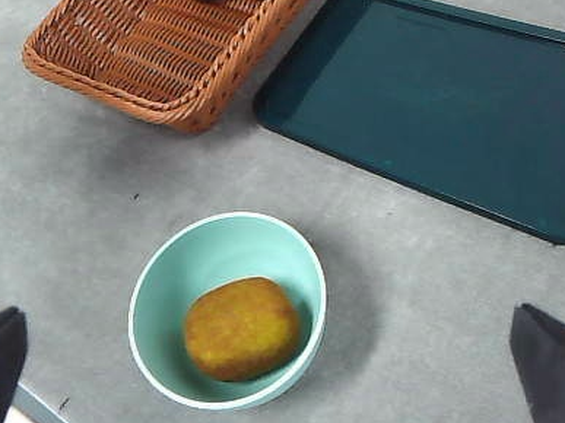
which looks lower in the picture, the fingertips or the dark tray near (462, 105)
the fingertips
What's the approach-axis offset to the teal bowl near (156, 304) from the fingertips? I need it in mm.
~250 mm
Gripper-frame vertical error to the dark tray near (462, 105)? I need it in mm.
down: 58 mm
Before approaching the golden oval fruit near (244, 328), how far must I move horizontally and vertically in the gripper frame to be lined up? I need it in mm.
left: 15 mm, then down: 154 mm
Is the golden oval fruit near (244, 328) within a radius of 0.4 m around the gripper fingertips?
yes
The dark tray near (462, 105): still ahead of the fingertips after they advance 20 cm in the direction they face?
yes
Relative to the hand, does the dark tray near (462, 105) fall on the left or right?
right
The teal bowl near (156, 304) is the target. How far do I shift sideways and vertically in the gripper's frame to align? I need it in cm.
left: 7.1 cm, then down: 15.7 cm
